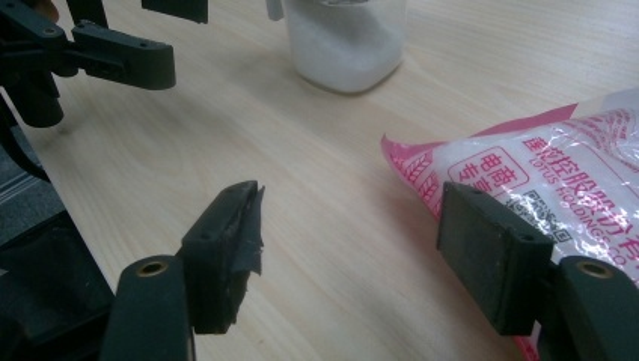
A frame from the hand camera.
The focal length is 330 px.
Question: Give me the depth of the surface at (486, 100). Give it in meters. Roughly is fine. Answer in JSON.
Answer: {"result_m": 0.22}

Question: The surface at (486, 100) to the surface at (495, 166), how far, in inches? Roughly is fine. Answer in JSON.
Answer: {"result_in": 4}

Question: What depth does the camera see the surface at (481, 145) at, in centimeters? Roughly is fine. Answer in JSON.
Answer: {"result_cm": 14}

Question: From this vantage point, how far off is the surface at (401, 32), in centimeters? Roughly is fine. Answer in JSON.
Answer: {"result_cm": 23}

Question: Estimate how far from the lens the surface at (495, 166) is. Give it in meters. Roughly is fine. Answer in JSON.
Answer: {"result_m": 0.13}

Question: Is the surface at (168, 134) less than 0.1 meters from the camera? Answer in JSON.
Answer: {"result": false}

